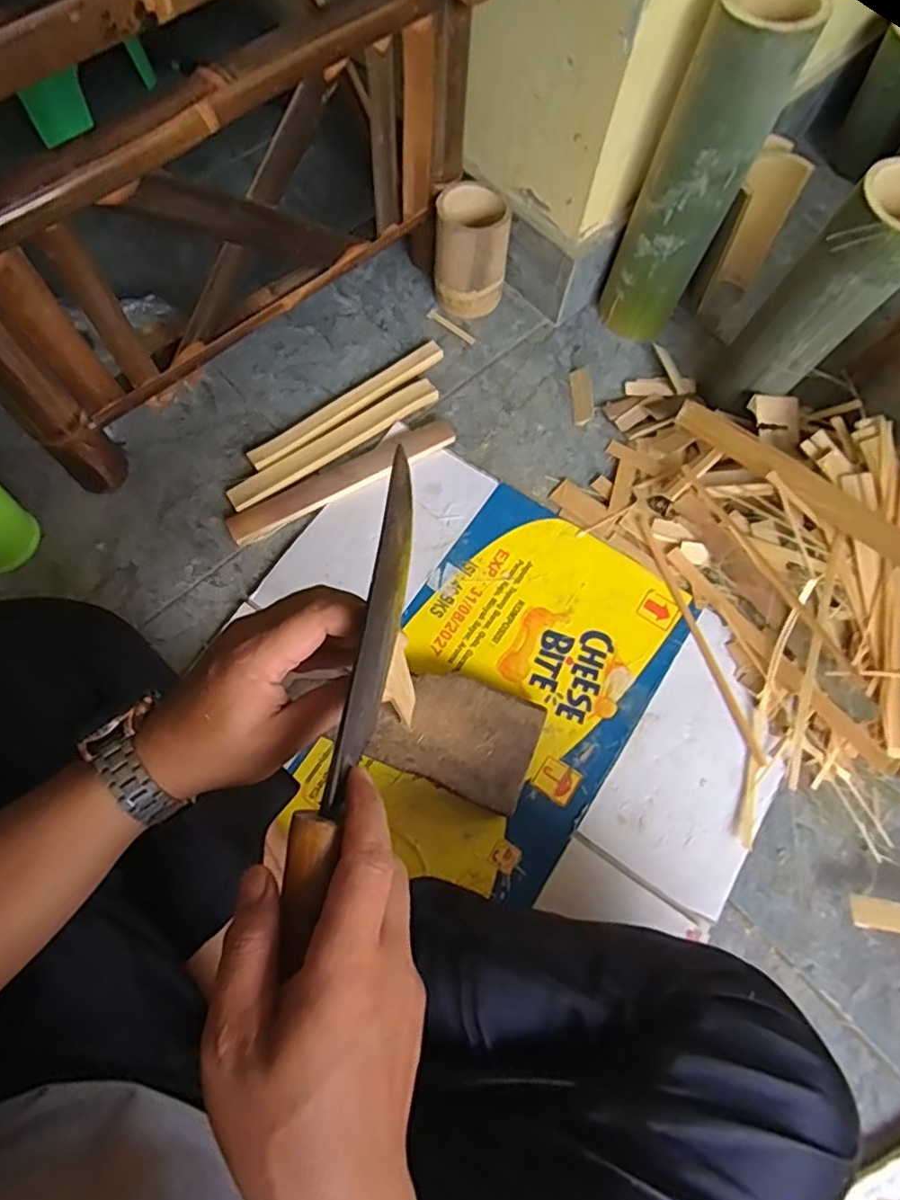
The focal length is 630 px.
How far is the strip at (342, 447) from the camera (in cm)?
73.5
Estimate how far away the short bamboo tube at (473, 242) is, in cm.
76.9
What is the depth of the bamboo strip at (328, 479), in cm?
72.1
